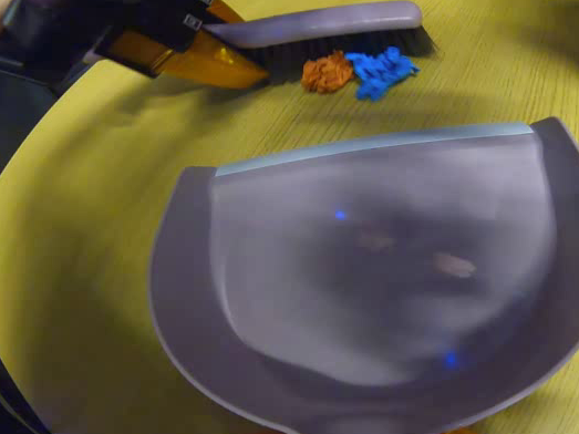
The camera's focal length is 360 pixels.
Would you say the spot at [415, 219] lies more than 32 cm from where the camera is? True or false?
False.
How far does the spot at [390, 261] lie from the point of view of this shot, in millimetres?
The camera is 151 mm from the spot at [390, 261].
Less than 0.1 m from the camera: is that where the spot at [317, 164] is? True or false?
False.
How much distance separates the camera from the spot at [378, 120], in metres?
The camera is 0.202 m from the spot at [378, 120].
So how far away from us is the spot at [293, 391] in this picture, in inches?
The camera is 5.2 in from the spot at [293, 391].
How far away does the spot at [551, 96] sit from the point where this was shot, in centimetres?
The spot at [551, 96] sits about 16.6 cm away.
